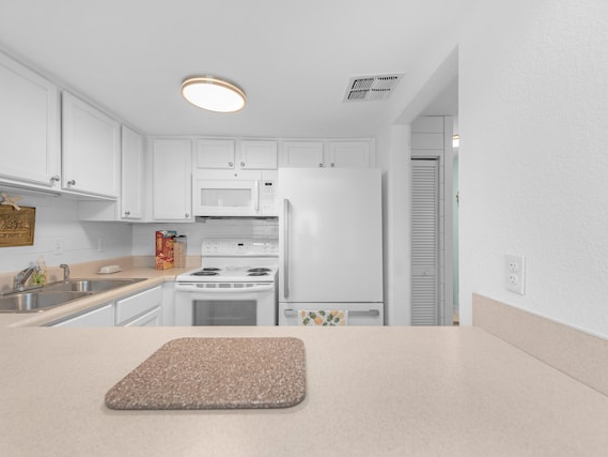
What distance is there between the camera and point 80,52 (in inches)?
55.6

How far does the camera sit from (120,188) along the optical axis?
2.29 meters

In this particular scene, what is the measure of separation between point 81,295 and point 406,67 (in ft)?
7.75

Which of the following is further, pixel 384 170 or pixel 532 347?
pixel 384 170

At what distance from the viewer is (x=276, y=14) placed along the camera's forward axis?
3.82 feet

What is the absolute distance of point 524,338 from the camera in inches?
29.3

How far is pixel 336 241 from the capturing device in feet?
7.02

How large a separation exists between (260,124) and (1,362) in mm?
2125

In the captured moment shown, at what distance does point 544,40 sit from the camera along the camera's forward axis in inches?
28.6

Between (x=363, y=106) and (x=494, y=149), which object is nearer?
(x=494, y=149)

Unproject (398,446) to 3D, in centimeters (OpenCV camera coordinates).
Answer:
(14, 33, 40)

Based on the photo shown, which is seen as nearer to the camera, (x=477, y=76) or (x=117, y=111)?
(x=477, y=76)

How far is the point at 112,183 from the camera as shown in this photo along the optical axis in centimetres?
220

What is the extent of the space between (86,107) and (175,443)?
91.3 inches

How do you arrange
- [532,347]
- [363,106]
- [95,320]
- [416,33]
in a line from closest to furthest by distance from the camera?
[532,347], [416,33], [95,320], [363,106]

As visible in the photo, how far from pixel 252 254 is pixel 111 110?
171 centimetres

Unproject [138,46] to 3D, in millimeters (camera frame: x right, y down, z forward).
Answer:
(-839, -919, 1357)

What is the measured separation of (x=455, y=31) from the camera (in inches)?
47.6

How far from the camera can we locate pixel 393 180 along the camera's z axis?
6.99ft

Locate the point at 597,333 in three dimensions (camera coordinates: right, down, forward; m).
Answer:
(0.63, 0.22, 0.58)

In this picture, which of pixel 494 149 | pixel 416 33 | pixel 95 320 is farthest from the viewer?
pixel 95 320

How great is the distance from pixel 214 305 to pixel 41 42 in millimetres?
1890

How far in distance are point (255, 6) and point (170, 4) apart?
0.35 m
